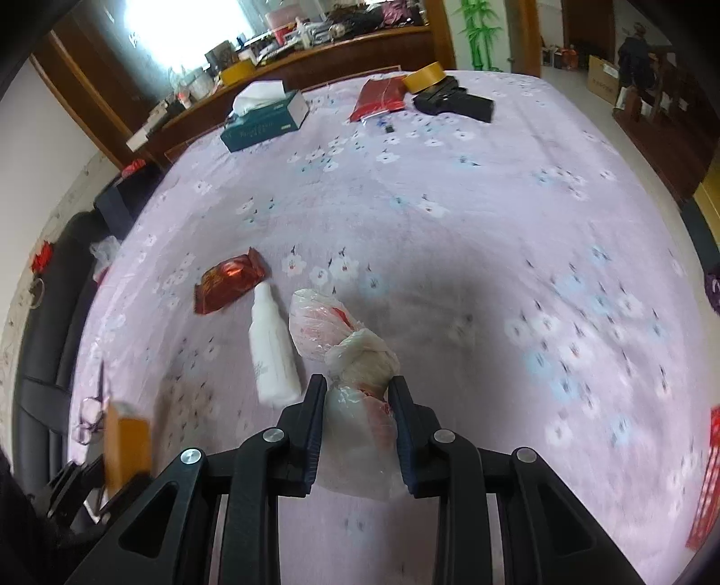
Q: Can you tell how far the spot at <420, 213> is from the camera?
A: Estimated at 9.0 in.
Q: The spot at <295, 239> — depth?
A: 10.2 in.
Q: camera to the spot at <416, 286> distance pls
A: The camera is 7.9 in from the spot at <416, 286>.
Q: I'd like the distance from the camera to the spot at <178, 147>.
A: It's roughly 31.2 in from the lens.
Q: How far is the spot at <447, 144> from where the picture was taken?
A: It's 10.3 in away.
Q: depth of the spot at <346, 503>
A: 5.8 in or so.
